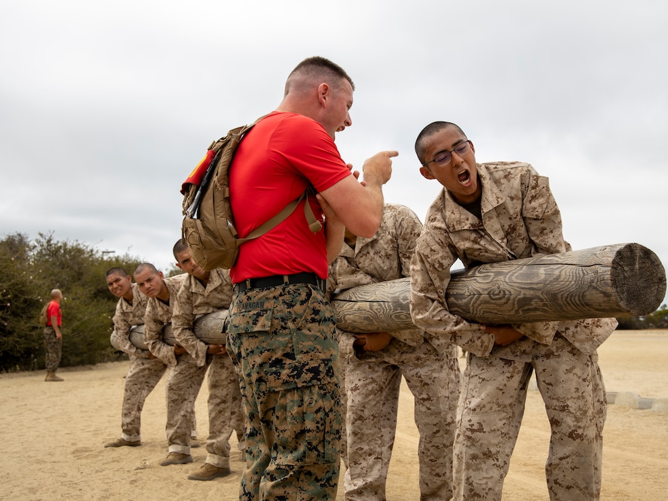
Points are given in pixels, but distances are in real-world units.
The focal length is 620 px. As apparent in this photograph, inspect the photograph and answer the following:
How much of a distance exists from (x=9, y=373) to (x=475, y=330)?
1883 centimetres

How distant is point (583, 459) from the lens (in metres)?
3.21

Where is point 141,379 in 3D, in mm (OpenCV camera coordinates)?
(-2594, 1740, 8391)

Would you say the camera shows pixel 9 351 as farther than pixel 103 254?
No

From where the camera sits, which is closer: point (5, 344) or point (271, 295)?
point (271, 295)

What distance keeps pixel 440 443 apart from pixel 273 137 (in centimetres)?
285

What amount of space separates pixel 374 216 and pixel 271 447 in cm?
103

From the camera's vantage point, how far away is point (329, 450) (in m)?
2.38

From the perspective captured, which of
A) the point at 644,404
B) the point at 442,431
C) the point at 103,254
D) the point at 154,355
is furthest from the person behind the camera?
the point at 103,254

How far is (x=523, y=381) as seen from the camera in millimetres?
3521

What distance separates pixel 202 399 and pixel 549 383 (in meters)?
10.5

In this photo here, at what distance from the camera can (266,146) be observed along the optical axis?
258 cm

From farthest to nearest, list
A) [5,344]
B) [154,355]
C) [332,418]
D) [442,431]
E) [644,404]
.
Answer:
1. [5,344]
2. [644,404]
3. [154,355]
4. [442,431]
5. [332,418]

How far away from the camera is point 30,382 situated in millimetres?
16512

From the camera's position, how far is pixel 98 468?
692cm

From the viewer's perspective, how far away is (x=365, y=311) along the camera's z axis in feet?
14.5

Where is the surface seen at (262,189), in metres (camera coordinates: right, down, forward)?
(-0.30, -0.25, 2.57)

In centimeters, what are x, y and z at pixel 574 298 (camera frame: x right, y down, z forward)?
(113, 22, 288)

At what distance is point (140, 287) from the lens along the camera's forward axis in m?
7.64

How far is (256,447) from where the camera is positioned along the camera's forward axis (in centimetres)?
254

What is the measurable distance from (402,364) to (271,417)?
2343 millimetres

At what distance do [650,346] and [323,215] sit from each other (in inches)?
1088
